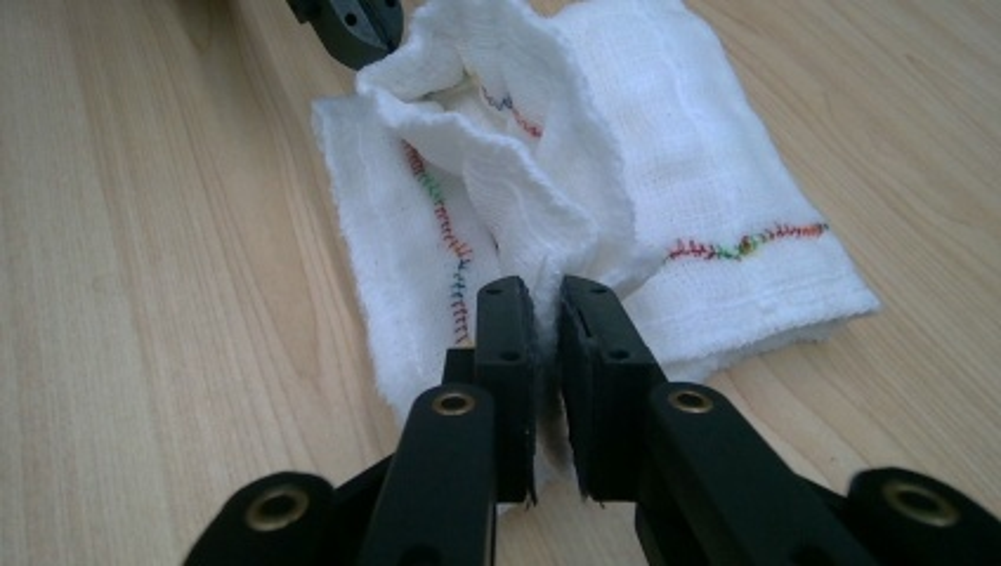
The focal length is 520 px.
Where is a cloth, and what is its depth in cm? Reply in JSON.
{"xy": [546, 147], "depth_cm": 12.7}
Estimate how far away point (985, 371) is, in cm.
16.1
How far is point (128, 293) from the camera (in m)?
0.14
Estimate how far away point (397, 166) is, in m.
0.14
